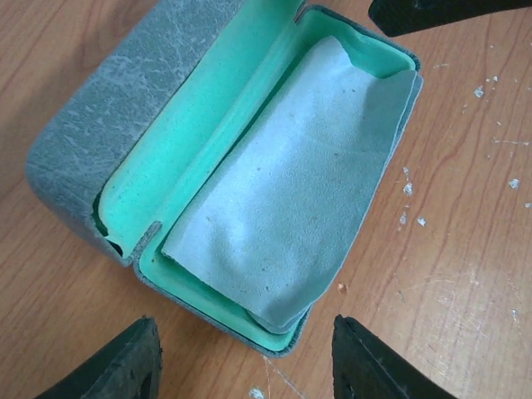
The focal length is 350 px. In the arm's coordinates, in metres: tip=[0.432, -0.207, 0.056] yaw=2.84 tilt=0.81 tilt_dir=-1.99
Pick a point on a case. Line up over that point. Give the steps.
Case: at (122, 158)
Spot straight below the gripper: (236, 342)
Offset right in the image: about -0.029 m
Offset up in the image: about 0.032 m
Image right, in the arm's axes = (cos(yaw), sin(yaw)) = (cos(2.84), sin(2.84)) = (-0.955, 0.297)
Image up, in the arm's axes = (-sin(yaw), cos(yaw)) = (-0.297, -0.955)
Move = offset right * image right + offset up * image up = -0.029 * (-0.955, 0.297) + 0.032 * (-0.297, -0.955) = (0.018, -0.039) m
Goal = tip + move = (0.432, -0.207) + (0.018, -0.039) = (0.450, -0.246) m
Length of the move = sqrt(0.018^2 + (-0.039)^2) = 0.043 m
Lined up before the move (within 0.02 m)? 0.043 >= 0.02, so no
